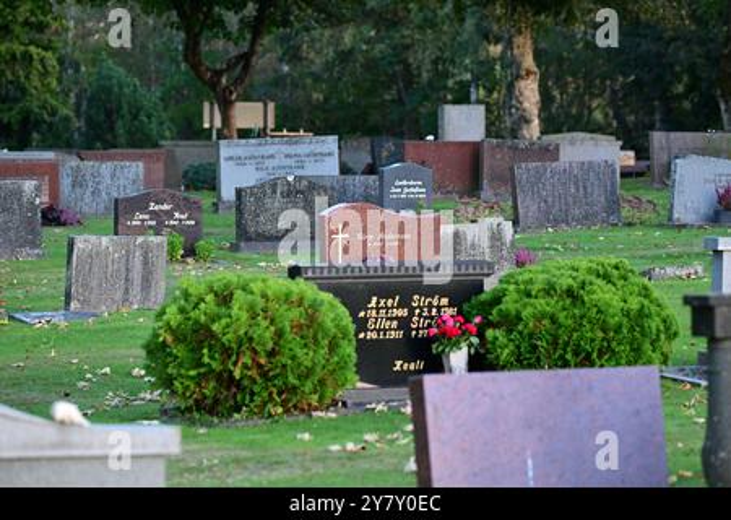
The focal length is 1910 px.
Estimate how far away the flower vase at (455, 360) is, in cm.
1489.8
